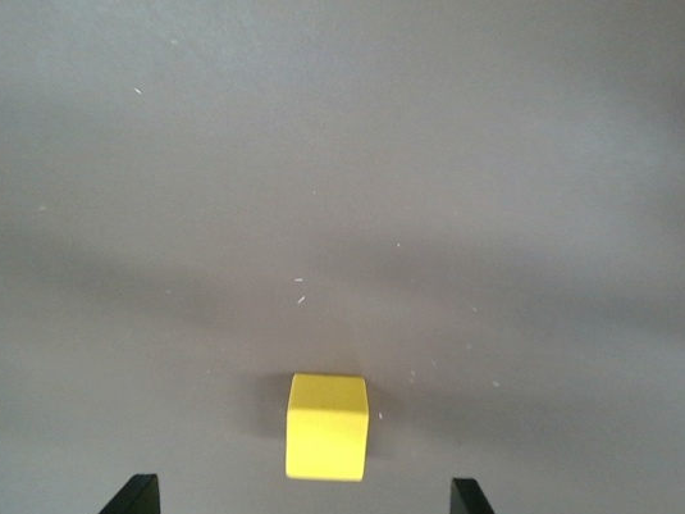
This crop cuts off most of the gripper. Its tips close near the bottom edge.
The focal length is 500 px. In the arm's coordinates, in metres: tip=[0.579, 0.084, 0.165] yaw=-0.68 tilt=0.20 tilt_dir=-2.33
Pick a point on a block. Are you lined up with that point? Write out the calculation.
Block: pixel (327, 423)
Going straight down, the gripper lands at: (327, 317)
Error right in the image ≈ 0.000 m
Error up in the image ≈ -0.050 m
Image right, in the arm's axes = (cos(yaw), sin(yaw)) = (cos(-0.68), sin(-0.68)) = (0.778, -0.629)
Image up, in the arm's axes = (-sin(yaw), cos(yaw)) = (0.629, 0.778)
Move = error right · image right + error up · image up = 0.000 · (0.778, -0.629) + (-0.050) · (0.629, 0.778) = (-0.031, -0.039) m
Goal = tip + move = (0.579, 0.084) + (-0.031, -0.039) = (0.548, 0.045) m
Length of the move = √((-0.031)² + (-0.039)²) = 0.050 m
Lined up (within 0.02 m)? 0.050 ≥ 0.02, so no
